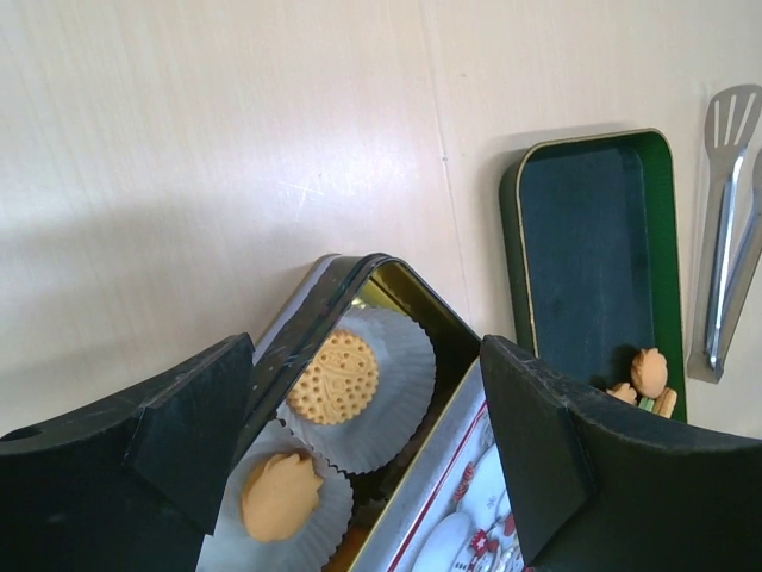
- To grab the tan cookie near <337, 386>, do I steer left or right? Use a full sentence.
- The tan cookie near <337, 386> lies to the gripper's left.
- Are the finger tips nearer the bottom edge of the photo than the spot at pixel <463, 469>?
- No.
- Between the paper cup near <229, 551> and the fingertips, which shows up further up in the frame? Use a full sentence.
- The fingertips are further up in the frame.
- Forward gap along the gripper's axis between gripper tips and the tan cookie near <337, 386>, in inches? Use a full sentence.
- The tan cookie near <337, 386> lies ahead of the gripper tips, along the gripper axis, by 1.1 inches.
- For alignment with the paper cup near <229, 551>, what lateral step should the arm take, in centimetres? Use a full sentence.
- Compared with the fingertips, the paper cup near <229, 551> sits off to the side by 6.9 centimetres left.
